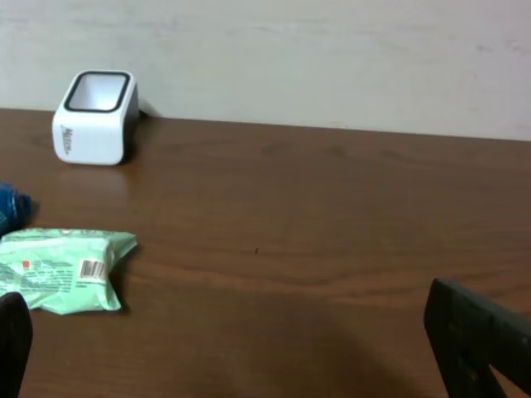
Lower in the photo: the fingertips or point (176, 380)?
Point (176, 380).
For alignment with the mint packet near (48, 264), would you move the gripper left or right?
Left.
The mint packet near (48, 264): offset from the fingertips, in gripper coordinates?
5.2 in left, 4.5 in down, 6.8 in forward.
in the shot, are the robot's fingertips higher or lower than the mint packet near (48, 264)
Lower.
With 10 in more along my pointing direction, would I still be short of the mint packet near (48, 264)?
No.
